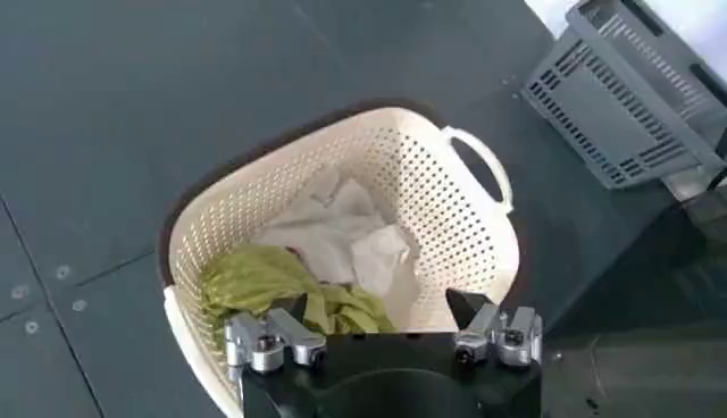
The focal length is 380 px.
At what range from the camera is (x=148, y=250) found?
21.51 inches

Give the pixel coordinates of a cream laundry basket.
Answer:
[456,153]
